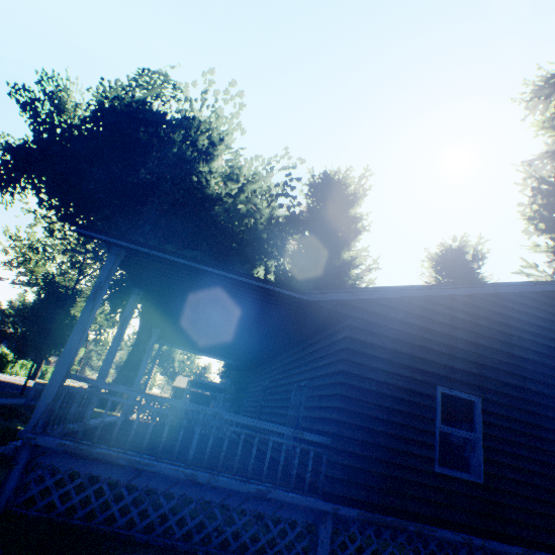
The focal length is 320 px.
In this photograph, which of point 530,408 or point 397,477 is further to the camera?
point 530,408

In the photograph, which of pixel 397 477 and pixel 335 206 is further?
pixel 335 206

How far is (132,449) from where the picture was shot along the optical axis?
245 inches

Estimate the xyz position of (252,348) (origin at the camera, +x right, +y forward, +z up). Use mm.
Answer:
(-976, 12301, -2709)

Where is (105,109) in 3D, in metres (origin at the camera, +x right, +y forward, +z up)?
(-12.08, 22.46, 11.78)

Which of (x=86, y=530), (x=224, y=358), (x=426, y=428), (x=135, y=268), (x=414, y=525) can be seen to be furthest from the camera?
(x=224, y=358)

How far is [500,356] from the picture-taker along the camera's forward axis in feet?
24.5

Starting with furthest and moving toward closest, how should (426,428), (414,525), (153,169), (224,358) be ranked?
(153,169), (224,358), (426,428), (414,525)

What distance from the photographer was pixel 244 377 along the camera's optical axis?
1749cm

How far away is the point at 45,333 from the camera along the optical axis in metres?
20.2

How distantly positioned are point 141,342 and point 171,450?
24.8 metres

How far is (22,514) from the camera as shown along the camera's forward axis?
4.55 metres

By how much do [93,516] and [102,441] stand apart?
1.37 metres

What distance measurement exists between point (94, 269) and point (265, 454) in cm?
4663

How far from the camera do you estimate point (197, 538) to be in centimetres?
497

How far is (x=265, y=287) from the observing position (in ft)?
20.2

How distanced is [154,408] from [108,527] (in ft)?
5.76

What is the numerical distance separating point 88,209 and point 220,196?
1001 centimetres

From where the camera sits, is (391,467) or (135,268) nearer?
(391,467)

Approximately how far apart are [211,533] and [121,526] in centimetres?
139

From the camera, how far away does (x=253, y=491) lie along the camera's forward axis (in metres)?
5.22

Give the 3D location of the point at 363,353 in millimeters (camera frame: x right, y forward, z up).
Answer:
(1756, 6686, -1557)

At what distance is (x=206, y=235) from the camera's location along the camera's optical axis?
2739 cm
